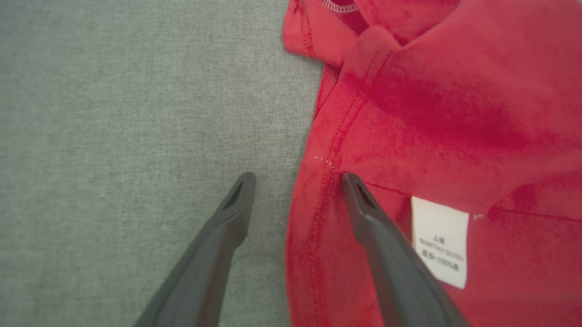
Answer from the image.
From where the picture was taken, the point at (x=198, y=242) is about 3 in away.
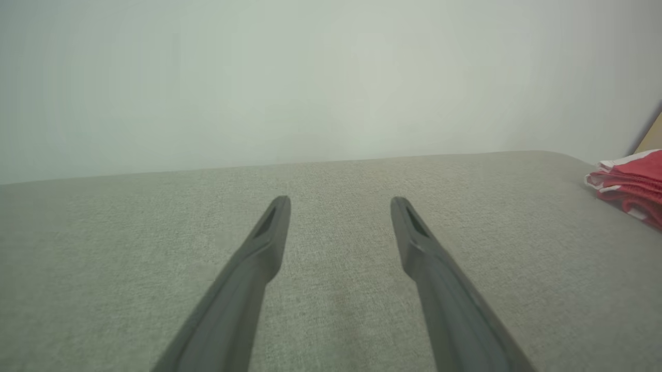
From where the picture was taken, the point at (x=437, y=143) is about 24 in away.
